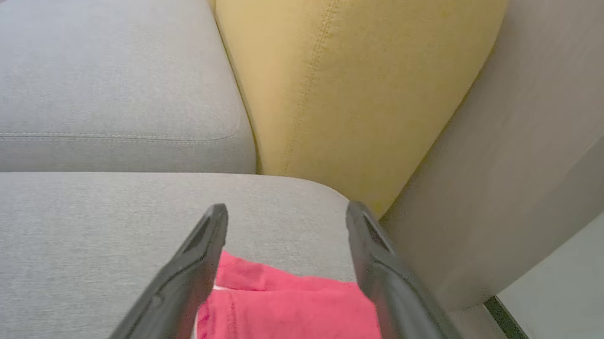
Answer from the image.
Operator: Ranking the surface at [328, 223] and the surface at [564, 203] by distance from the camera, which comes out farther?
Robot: surface at [564, 203]
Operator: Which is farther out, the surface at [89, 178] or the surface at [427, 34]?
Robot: surface at [427, 34]
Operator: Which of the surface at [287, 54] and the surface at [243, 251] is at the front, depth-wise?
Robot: surface at [243, 251]
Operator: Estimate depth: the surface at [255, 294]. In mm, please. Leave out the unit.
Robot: 198
